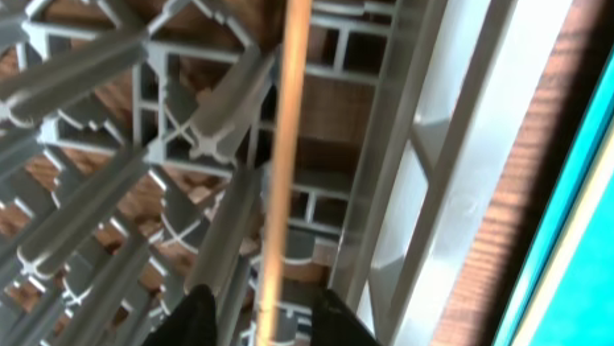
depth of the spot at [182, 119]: 0.168 meters
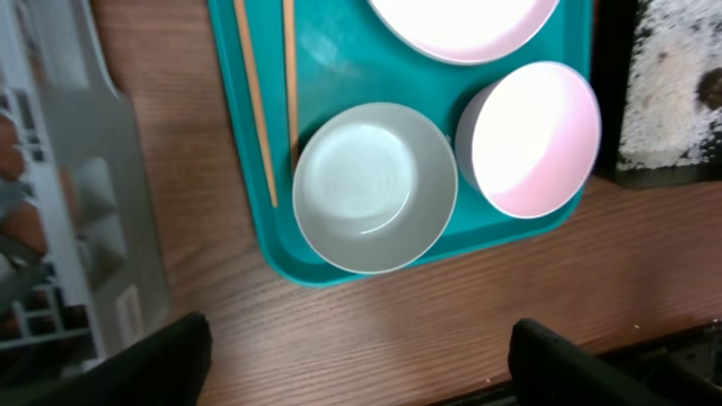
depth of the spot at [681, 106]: 0.375 meters
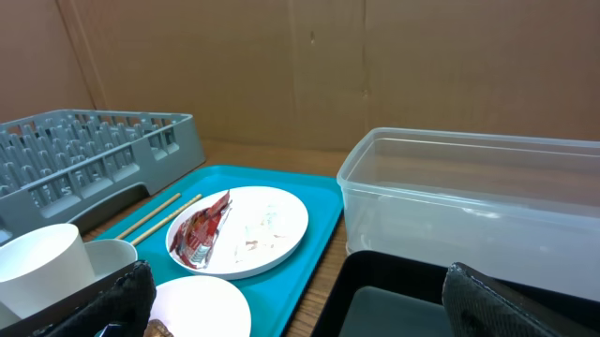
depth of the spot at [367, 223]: 0.323 meters
